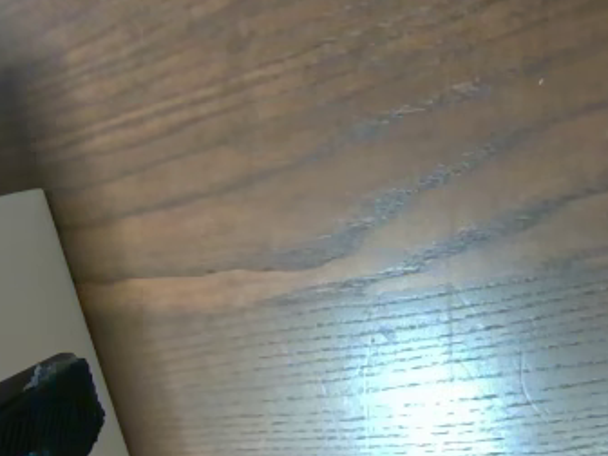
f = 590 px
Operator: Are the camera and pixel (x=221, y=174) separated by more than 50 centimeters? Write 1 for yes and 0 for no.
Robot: 0
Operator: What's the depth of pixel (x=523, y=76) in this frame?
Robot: 17.8 centimeters
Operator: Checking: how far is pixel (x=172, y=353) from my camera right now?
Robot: 26.4 centimeters
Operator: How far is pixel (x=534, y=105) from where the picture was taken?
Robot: 17.8 centimeters
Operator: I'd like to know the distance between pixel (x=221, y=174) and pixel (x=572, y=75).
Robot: 13.3 centimeters
